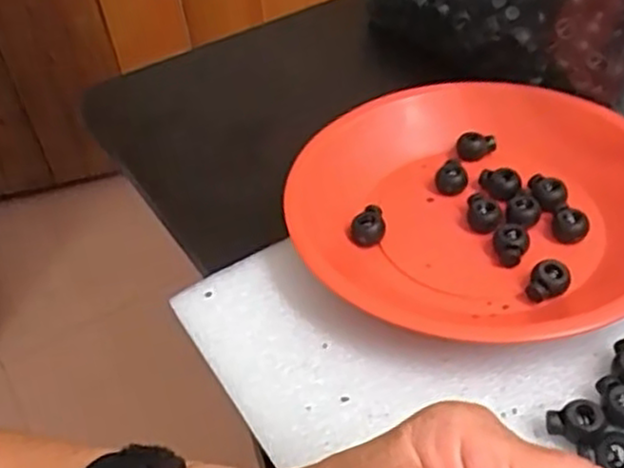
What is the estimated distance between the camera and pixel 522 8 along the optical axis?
473mm

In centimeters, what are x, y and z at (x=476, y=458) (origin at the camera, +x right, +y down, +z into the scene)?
(4.8, 6.5, 21.1)

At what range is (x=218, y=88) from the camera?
532 mm

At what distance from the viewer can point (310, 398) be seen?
1.034ft

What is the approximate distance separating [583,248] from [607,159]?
6.1cm

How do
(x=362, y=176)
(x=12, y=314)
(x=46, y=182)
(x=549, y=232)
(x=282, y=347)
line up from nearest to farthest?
(x=282, y=347) → (x=549, y=232) → (x=362, y=176) → (x=12, y=314) → (x=46, y=182)

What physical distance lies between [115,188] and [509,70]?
51.70 inches

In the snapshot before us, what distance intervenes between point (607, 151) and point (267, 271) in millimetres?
194

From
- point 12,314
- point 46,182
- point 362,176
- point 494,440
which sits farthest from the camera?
point 46,182

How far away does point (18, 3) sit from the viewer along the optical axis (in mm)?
1328

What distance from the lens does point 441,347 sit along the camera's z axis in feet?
1.08

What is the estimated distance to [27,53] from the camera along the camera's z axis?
4.557 ft

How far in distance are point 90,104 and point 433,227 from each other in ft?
0.94

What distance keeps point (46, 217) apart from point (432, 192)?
4.454 ft

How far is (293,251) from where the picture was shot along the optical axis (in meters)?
0.38

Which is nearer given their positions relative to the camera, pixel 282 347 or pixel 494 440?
pixel 494 440

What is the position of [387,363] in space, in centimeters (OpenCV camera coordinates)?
(3.4, 5.8, 32.4)

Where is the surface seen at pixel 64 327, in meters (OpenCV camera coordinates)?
(-0.482, 0.183, 1.431)

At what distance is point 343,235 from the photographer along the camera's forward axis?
381mm

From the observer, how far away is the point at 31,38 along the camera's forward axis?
4.512 feet

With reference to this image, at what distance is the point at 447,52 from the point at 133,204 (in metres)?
1.24

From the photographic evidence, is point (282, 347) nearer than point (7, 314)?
Yes

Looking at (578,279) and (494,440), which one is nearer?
(494,440)
